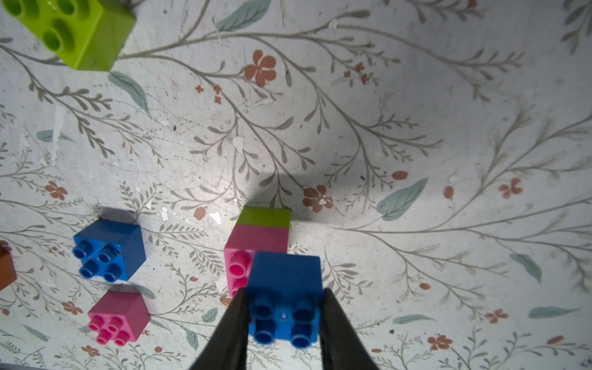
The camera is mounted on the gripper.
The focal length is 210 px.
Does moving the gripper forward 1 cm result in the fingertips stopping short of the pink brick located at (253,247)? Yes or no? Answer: yes
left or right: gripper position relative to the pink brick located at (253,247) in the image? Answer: right
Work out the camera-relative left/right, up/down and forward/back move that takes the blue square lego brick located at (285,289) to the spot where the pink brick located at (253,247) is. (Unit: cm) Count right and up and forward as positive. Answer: (-1.7, 0.8, 2.5)
